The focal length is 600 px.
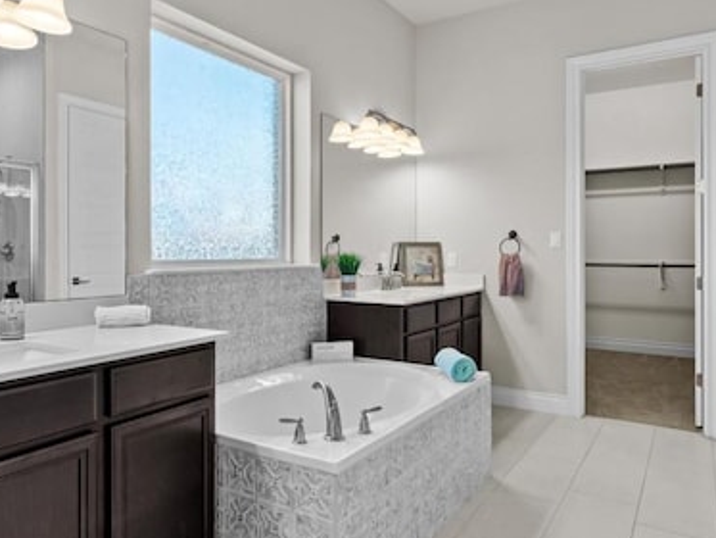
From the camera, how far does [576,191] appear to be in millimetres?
4149

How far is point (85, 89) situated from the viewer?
210cm

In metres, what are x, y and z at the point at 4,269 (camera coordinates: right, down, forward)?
(-1.14, 0.00, 1.87)

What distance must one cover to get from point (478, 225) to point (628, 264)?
2539mm

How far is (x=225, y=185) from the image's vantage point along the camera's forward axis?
3.00 m

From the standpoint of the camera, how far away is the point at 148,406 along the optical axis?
1.80 m

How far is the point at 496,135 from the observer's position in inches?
174

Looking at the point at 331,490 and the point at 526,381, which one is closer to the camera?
the point at 331,490

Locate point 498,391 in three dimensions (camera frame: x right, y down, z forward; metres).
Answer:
(0.99, 0.86, 4.49)

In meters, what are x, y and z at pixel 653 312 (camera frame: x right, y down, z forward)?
(2.87, 0.40, 6.21)

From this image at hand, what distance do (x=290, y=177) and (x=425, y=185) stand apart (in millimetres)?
1572

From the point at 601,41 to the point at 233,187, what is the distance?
2.69m

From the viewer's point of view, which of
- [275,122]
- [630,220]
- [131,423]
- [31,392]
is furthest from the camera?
[630,220]

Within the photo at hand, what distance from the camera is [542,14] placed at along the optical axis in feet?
13.8

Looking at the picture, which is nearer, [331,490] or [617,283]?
[331,490]

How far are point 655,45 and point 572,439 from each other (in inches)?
97.4

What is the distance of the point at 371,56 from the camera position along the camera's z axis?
4.04 meters

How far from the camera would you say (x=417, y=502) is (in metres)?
2.35

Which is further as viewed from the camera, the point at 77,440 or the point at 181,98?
the point at 181,98

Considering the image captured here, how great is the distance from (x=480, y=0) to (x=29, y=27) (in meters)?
3.32

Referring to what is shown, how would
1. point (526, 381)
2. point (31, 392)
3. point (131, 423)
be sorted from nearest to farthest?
point (31, 392) → point (131, 423) → point (526, 381)

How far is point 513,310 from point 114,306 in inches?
117

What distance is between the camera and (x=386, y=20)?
4.24 meters
